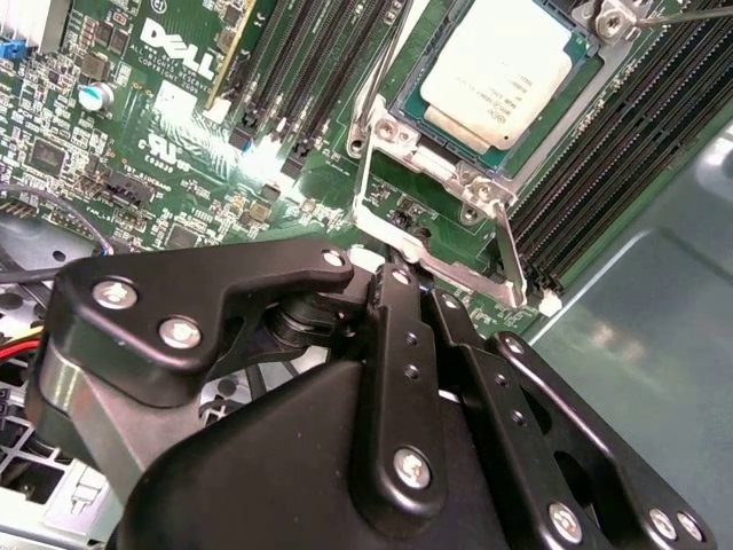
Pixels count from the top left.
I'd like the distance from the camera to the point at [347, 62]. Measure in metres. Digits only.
0.159
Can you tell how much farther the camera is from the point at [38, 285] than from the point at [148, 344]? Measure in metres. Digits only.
0.121
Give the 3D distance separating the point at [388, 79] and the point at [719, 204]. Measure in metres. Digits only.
0.130
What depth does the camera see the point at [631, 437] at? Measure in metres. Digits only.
0.155
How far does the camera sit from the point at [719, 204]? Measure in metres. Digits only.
0.165
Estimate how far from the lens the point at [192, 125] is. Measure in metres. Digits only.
0.171
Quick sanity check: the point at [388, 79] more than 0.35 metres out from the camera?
No
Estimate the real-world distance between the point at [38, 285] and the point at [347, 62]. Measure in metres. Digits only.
0.156
